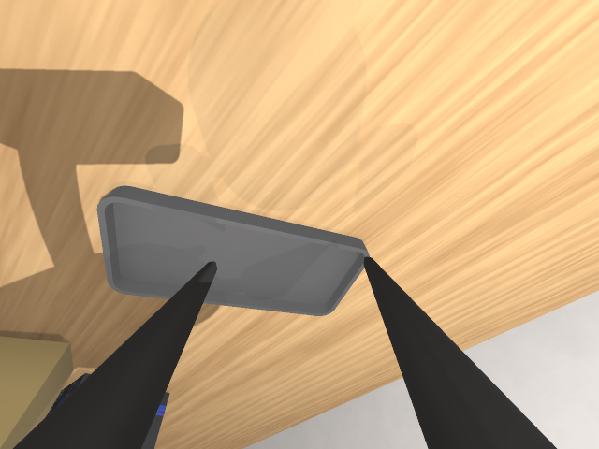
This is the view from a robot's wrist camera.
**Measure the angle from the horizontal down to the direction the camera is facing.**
53°

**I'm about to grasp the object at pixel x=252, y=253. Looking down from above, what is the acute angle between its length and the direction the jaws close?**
22°

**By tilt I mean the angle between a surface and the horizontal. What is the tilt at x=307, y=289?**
0°

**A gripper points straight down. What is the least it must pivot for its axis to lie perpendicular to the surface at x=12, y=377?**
90°

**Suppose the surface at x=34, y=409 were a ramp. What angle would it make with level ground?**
90°

